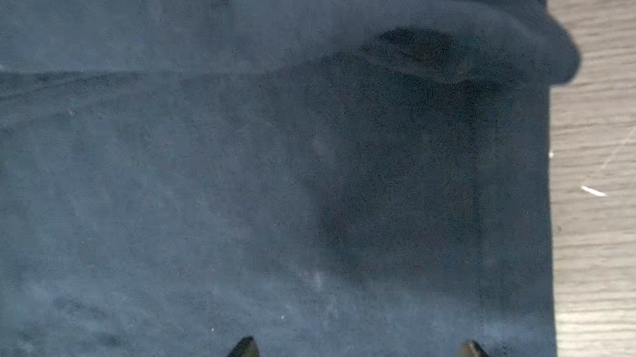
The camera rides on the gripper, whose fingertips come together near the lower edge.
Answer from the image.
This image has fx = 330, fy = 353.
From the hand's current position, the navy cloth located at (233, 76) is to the left.
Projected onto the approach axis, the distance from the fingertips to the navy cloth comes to 1.6 inches.
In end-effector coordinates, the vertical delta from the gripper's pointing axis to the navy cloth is 2.6 inches up.
